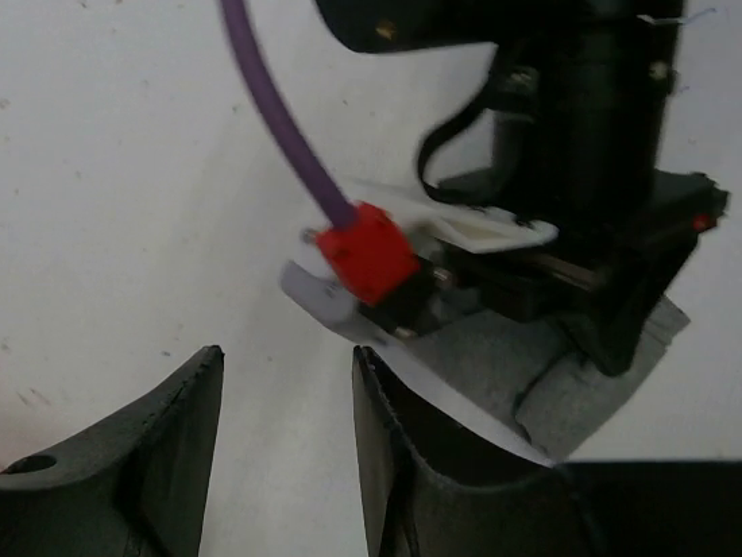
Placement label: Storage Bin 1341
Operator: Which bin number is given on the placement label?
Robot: The placement label gives bin number 1341.
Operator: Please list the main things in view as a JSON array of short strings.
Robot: ["black gripper fingers", "black robotic arm", "purple cable", "red connector", "grey folded fabric item", "pale speckled surface"]
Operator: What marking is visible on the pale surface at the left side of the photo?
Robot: Small scattered dark specks
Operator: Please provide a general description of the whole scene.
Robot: Two dark gripper fingers extend from the lower edge of the photo over a pale, speckled surface. Beyond them, a black robotic arm with a purple cable and a red part is positioned over a grey item that appears to be made of fabric. Parts of the image are slightly blurred.
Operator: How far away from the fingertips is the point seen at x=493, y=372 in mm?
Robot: 162 mm
